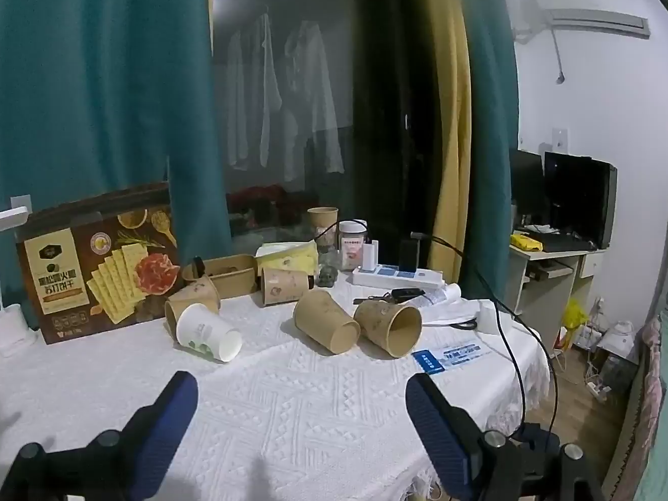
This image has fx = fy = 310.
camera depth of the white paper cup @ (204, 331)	417 millimetres
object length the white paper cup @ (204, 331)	101 millimetres
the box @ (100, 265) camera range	481 millimetres
